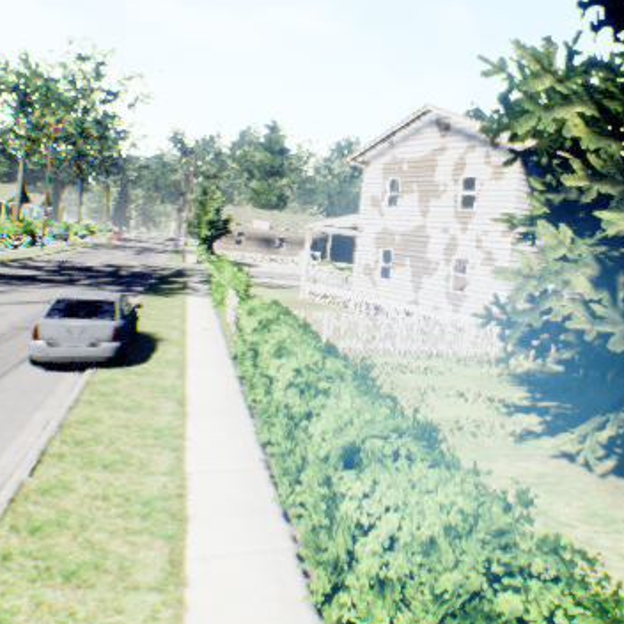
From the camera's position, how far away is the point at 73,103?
5622cm

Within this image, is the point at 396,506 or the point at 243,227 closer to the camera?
the point at 396,506

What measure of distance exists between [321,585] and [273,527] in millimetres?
1288

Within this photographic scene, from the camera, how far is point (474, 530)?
3.82 m

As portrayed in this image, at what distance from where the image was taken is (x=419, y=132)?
2553 centimetres

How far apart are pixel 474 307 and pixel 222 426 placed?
48.2ft

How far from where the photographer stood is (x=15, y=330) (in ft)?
60.7

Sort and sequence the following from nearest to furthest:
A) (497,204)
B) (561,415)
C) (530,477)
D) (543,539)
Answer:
1. (543,539)
2. (530,477)
3. (561,415)
4. (497,204)

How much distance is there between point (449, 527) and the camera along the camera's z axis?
3585 millimetres

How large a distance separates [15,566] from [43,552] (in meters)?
0.29

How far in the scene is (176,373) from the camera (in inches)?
562

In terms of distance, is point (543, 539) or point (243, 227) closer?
point (543, 539)

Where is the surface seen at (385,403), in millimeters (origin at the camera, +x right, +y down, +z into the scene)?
(915, 1038, 6762)

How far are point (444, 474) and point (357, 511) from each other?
0.77 m

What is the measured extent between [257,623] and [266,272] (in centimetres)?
5053

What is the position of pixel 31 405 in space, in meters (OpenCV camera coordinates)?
(-4.97, 1.59, 11.73)

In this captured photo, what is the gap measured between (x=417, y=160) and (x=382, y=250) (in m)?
4.86

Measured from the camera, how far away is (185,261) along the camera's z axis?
56.6 metres

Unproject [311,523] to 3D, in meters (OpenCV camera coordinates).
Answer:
(0.06, 2.18, 6.33)

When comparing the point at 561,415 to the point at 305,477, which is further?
the point at 561,415

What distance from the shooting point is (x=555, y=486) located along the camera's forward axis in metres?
8.93

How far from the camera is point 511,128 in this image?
9.96 meters

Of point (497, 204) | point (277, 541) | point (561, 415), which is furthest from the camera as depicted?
point (497, 204)
